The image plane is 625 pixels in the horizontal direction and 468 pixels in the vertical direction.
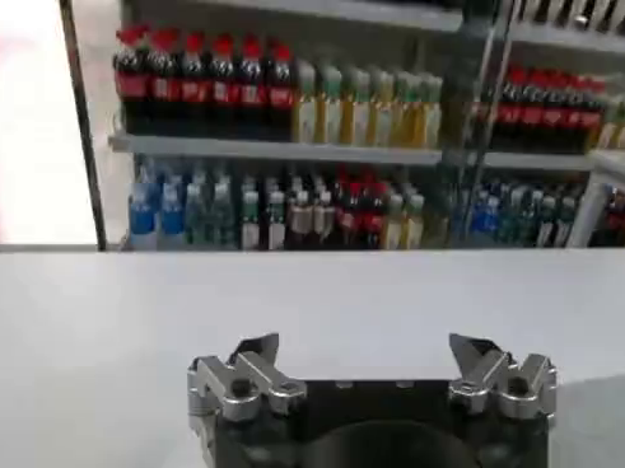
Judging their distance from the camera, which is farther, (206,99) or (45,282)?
(206,99)

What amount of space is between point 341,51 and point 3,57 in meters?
1.159

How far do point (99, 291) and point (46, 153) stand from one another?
158.8 centimetres

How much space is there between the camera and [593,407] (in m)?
0.270

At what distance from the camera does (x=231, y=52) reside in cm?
106.1

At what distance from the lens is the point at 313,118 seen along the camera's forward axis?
44.57 inches

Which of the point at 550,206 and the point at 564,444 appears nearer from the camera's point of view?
the point at 564,444

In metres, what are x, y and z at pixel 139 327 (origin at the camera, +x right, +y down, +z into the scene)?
(-0.127, 0.069, 0.318)

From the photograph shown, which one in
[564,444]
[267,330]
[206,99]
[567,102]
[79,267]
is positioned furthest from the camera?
[567,102]

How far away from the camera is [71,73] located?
91.3cm

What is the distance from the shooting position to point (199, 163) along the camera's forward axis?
131.7cm

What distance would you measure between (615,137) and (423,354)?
140.0cm

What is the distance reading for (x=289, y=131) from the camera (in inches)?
45.57

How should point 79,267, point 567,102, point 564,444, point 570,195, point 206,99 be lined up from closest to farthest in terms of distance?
point 564,444 → point 79,267 → point 206,99 → point 567,102 → point 570,195

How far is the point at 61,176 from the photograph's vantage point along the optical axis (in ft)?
5.596

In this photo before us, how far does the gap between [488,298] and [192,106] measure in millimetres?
910

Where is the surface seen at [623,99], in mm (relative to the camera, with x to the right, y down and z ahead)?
(998, -432, 1277)

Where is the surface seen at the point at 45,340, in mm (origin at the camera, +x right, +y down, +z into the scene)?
(-184, 73, 300)

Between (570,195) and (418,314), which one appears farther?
(570,195)

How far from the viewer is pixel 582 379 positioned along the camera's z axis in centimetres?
29.4

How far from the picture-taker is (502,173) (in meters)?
1.469

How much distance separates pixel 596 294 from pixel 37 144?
6.065ft

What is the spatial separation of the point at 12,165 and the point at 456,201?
162.5 cm
